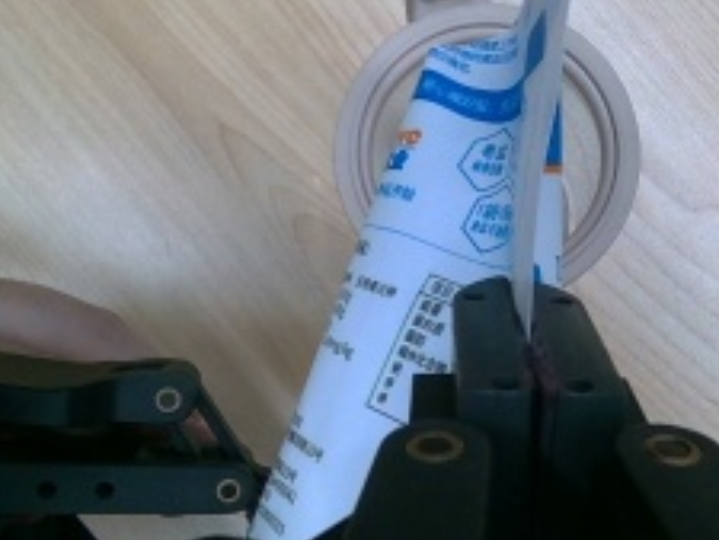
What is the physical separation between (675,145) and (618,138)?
0.105 meters

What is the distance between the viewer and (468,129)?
0.467 feet

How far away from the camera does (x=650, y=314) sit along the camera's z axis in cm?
25.6

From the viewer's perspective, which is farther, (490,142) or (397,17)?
(397,17)

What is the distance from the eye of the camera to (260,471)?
155mm

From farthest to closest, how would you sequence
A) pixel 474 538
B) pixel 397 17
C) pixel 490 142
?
pixel 397 17 > pixel 490 142 > pixel 474 538

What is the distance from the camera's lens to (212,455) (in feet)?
0.498

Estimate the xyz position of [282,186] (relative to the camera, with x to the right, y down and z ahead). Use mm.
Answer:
(-28, -32, 279)

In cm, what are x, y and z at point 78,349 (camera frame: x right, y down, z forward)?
(-7.1, 2.1, 18.9)

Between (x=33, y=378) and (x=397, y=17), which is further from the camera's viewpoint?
(x=397, y=17)

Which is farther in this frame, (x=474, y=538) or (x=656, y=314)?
(x=656, y=314)

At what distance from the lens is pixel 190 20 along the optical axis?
0.290 metres

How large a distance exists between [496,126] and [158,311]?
0.180 m

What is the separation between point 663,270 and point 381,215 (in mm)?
155

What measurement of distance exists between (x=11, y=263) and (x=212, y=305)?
0.081 meters

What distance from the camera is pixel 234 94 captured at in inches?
11.21

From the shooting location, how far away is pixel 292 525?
145 mm

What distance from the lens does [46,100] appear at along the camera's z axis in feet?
0.964

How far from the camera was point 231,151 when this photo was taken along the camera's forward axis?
0.927ft

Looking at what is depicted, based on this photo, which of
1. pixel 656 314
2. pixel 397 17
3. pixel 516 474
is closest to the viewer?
pixel 516 474

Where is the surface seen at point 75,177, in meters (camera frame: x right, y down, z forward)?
(-0.109, -0.036, 0.290)

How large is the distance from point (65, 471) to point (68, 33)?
0.689 feet

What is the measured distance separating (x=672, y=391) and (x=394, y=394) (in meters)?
0.164
